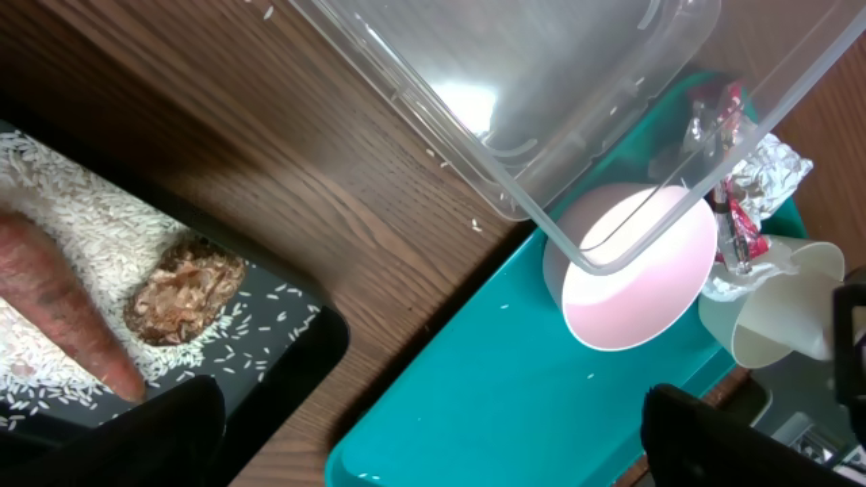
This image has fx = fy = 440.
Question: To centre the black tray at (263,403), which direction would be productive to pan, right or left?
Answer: left

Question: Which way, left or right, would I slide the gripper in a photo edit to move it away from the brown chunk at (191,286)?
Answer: right

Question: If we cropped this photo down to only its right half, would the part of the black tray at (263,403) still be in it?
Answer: no

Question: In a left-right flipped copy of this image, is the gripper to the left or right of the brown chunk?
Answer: left

